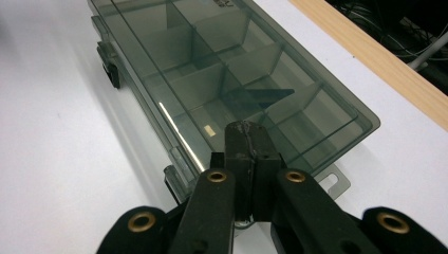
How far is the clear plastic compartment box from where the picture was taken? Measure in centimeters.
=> about 21.7 cm
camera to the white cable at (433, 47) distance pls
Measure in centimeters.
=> about 119.2 cm
